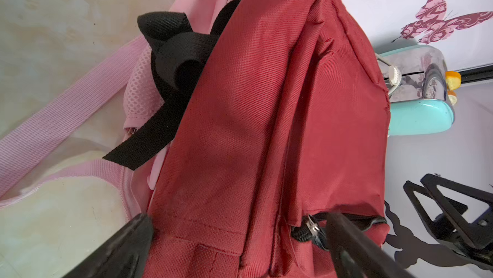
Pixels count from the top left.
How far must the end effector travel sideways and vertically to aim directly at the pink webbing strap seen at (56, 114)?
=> Left by 14.4 cm and up by 2.6 cm
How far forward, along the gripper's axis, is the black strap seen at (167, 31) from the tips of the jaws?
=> 6.4 cm
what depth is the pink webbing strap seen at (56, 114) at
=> 14.8 cm
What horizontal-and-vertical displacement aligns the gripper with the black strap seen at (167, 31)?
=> Left by 4.3 cm and up by 8.3 cm
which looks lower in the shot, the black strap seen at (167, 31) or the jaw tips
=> The jaw tips
